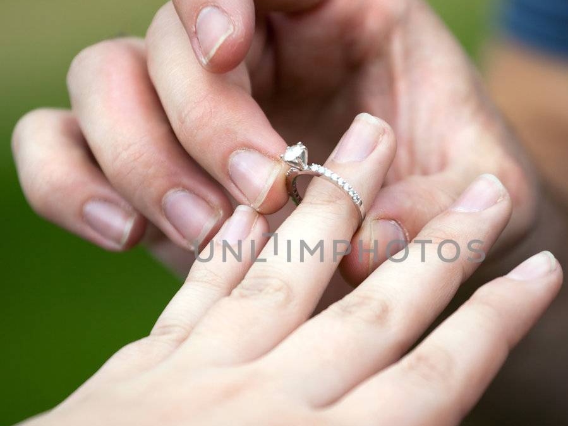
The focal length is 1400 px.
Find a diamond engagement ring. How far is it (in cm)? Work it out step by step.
Position in the image: (314, 171)
Edges: (281, 156), (364, 210)
Size in pixels = √((364 − 281)² + (210 − 156)²) = 99 px
Real size ≈ 2.1 cm
Depth = focal length × real size / size in pixels = 1400 × 2.1 / 99 = 29.7 cm
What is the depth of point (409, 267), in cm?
29.0
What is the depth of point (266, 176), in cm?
29.6
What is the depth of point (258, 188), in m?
0.30
